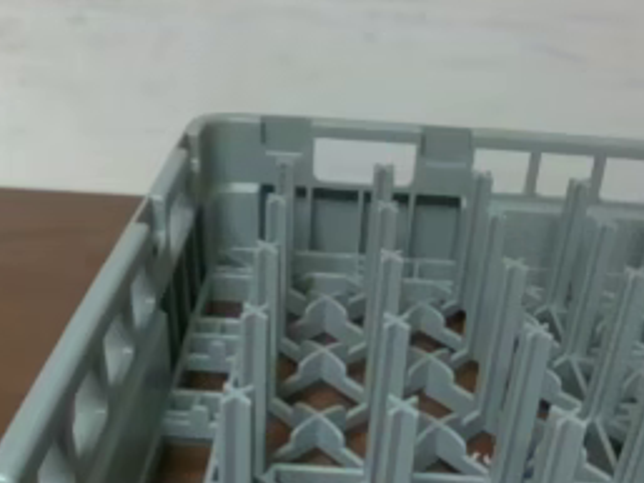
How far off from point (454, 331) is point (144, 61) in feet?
0.949

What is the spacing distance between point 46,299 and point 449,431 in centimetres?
25.8

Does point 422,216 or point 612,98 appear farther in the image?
point 612,98

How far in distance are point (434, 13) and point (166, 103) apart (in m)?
0.196

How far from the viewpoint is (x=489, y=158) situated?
52.5cm

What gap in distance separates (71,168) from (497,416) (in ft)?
1.261

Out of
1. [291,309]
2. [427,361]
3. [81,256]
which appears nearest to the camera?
[427,361]

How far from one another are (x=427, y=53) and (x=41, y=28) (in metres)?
0.263

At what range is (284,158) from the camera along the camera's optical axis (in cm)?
48.6

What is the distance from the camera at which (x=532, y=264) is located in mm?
479

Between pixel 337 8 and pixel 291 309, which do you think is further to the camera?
pixel 337 8

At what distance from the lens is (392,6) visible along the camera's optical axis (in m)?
0.555

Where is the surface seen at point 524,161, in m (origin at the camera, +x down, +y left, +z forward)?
(-0.050, -0.129, 0.520)

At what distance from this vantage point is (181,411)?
374 millimetres

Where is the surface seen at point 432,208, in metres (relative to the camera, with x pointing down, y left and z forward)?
(-0.018, -0.066, 0.485)

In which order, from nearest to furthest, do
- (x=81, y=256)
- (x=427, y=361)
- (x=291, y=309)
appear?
(x=427, y=361) < (x=291, y=309) < (x=81, y=256)

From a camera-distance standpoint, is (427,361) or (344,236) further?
(344,236)

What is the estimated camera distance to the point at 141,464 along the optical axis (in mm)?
325

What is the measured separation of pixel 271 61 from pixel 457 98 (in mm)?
131

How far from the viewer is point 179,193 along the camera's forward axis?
16.20 inches

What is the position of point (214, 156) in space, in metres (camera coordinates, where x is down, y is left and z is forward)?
(-0.048, 0.062, 0.481)

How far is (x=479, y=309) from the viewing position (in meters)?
0.461

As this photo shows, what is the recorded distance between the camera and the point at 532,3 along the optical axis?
0.550 meters
